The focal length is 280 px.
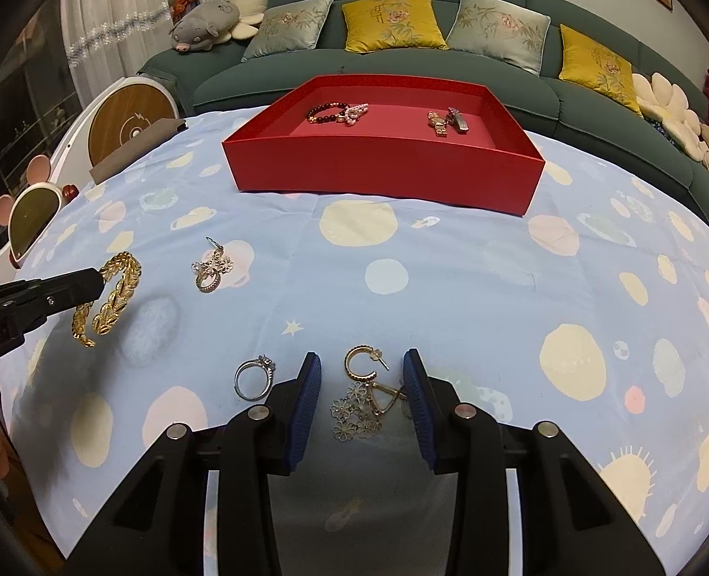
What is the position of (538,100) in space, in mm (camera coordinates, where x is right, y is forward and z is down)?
(550, 575, -561)

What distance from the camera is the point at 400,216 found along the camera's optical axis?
0.624 ft

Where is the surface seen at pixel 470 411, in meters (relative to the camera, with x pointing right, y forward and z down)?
(0.035, 0.075, 0.038)

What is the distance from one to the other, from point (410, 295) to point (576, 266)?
127 millimetres

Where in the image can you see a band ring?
[208,283]

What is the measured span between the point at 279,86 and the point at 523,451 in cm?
108.9

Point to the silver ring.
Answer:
(254,377)

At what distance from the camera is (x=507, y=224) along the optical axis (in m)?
0.18

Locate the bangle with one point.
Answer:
[112,302]

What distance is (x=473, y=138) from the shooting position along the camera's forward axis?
268 mm

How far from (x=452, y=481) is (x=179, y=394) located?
0.14 meters

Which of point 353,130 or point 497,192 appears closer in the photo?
point 497,192

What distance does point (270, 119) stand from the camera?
0.25m

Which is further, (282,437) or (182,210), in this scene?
(182,210)

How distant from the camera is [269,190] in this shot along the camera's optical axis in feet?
0.73

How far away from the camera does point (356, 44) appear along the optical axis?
83.9cm

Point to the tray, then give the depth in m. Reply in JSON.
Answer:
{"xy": [383, 170], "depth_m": 0.189}

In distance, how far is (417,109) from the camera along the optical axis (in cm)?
32.8

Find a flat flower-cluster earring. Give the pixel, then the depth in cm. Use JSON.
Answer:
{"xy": [356, 414], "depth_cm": 11.6}

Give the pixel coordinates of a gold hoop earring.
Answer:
[360,362]

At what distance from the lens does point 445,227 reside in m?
0.18

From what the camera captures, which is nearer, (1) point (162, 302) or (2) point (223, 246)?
(1) point (162, 302)

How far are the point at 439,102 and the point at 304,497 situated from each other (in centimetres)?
43.6
